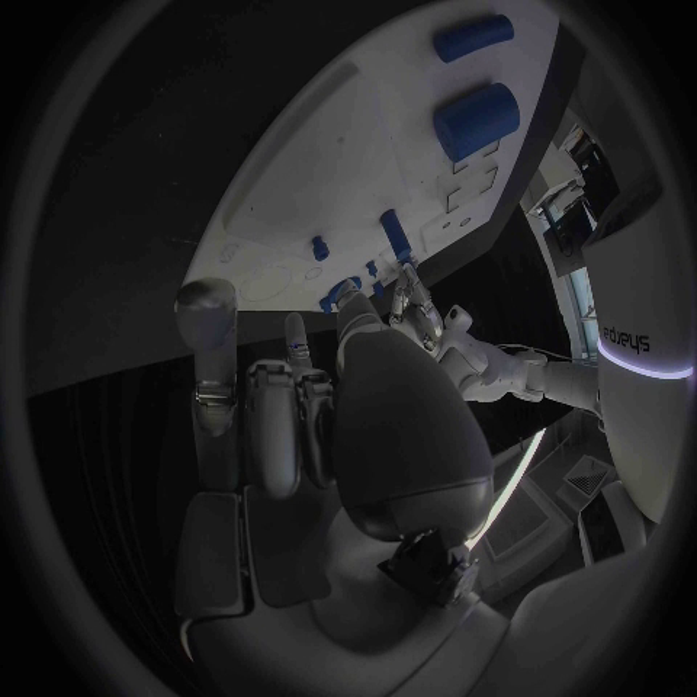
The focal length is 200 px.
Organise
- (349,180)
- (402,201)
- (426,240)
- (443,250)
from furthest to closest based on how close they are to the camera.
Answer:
(443,250)
(426,240)
(402,201)
(349,180)

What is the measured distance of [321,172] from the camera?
3.99 inches

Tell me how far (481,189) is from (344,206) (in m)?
0.171

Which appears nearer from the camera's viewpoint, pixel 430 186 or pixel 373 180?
pixel 373 180

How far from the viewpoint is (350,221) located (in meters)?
0.159

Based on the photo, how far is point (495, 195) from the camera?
0.218 metres

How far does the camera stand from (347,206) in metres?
0.140

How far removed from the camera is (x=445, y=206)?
182mm

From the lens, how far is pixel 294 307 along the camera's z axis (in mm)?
309

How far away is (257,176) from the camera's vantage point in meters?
0.087

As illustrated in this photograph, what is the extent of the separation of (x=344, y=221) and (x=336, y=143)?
0.070 meters

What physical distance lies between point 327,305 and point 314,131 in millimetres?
261

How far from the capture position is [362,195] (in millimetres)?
134

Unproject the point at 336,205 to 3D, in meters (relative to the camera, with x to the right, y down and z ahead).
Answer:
(-0.005, -0.087, 0.133)

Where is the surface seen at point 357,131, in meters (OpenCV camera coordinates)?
(0.008, -0.097, 0.084)

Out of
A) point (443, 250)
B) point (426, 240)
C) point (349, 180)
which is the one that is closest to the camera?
point (349, 180)

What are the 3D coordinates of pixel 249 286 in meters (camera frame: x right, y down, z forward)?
(-0.104, -0.054, 0.196)

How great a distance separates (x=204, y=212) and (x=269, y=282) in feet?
0.362

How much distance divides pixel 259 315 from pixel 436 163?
28.0cm

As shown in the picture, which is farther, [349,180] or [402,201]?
[402,201]

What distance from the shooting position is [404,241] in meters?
0.163

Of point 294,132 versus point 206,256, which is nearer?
point 294,132

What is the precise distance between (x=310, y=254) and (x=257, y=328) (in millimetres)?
192
